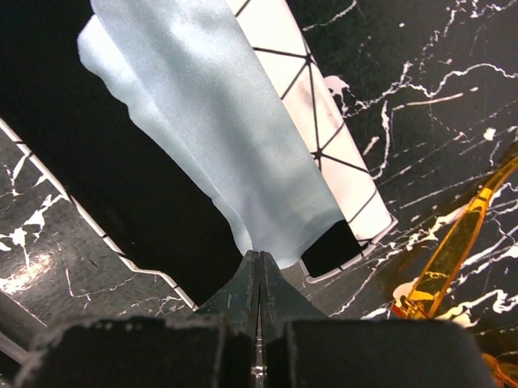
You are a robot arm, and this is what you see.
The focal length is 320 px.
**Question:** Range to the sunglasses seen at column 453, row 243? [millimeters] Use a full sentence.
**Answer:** The sunglasses seen at column 453, row 243 sits 174 millimeters from the camera.

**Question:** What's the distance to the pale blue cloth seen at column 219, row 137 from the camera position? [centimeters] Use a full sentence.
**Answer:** The pale blue cloth seen at column 219, row 137 is at a depth of 13.7 centimeters.

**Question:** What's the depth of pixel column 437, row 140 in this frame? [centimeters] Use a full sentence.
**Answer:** The estimated depth of pixel column 437, row 140 from the camera is 16.2 centimeters.

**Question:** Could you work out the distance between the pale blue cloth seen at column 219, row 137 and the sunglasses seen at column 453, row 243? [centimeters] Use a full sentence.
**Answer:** Between the pale blue cloth seen at column 219, row 137 and the sunglasses seen at column 453, row 243, the distance is 13.9 centimeters.

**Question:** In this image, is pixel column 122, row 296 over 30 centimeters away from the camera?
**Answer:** no

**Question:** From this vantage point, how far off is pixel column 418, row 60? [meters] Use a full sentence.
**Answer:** The depth of pixel column 418, row 60 is 0.146 meters.

